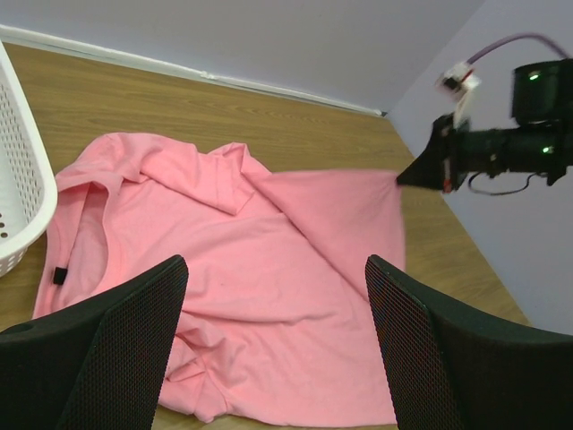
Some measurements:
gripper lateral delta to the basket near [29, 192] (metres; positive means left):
0.24
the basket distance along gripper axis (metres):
0.15
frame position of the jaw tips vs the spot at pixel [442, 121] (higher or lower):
lower
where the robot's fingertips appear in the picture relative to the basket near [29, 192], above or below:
below
